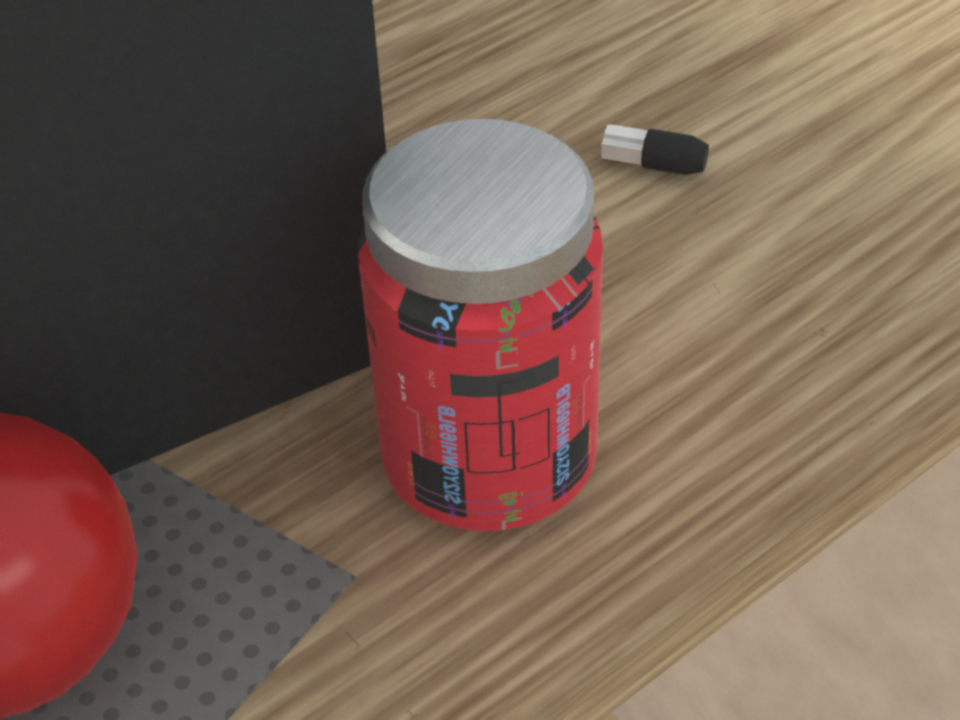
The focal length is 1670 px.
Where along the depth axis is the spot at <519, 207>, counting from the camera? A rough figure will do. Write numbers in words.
Seventeen inches.

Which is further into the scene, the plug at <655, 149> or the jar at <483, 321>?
The plug.

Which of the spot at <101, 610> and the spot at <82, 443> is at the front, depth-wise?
The spot at <101, 610>.

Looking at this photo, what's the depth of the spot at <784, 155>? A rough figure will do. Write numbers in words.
Twenty-four inches.

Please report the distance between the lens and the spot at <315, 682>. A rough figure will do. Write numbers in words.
Eighteen inches.

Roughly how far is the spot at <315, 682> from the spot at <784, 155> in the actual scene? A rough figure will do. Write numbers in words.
Eleven inches.

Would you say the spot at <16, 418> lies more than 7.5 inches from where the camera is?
Yes.

